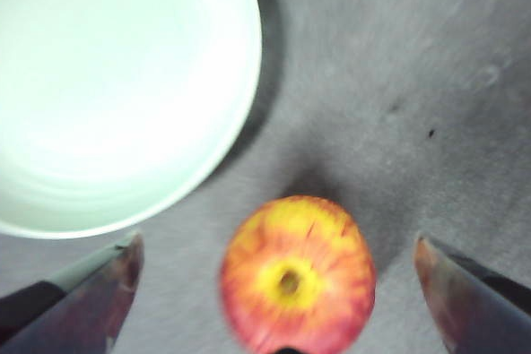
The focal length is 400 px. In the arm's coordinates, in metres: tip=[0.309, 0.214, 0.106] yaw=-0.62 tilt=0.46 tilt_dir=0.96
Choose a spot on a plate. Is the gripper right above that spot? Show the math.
Plate: at (126, 55)
Going straight down, the gripper lands at: (281, 236)
Offset right in the image ≈ -0.087 m
Offset up in the image ≈ 0.095 m
Image right, in the arm's axes = (cos(yaw), sin(yaw)) = (cos(-0.62), sin(-0.62)) = (0.814, -0.581)
Image up, in the arm's axes = (-sin(yaw), cos(yaw)) = (0.581, 0.814)
Move = offset right × image right + offset up × image up = -0.087 × (0.814, -0.581) + 0.095 × (0.581, 0.814) = (-0.016, 0.128) m
Goal = tip + move = (0.309, 0.214) + (-0.016, 0.128) = (0.293, 0.342) m
Distance to move = √((-0.016)² + 0.128²) = 0.129 m
Lined up (within 0.02 m)? 0.129 ≥ 0.02, so no
